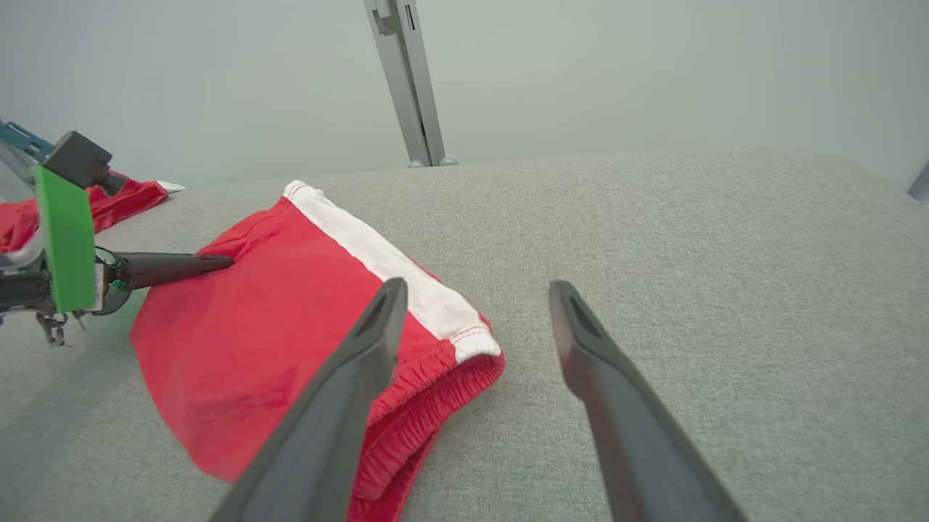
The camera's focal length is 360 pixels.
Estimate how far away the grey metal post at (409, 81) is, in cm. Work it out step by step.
True size: about 7.8 cm
Endpoints: (388, 87), (429, 77)
Size in the image = sqrt((429 - 388)^2 + (87 - 77)^2) = 42 px
Depth = focal length * true size / size in the image = 360 * 7.8 / 42 = 66.9 cm
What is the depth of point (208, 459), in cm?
19.1
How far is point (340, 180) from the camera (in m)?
0.434
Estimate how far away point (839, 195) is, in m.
0.291
